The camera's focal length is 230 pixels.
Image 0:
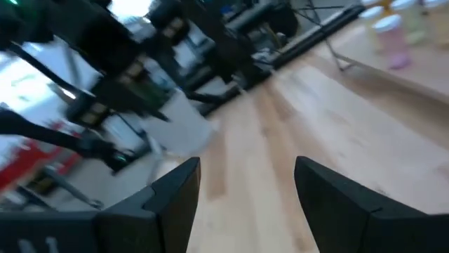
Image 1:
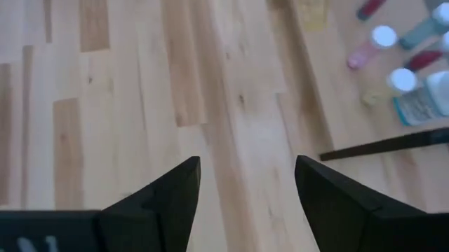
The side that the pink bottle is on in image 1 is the right.
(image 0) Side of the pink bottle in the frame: right.
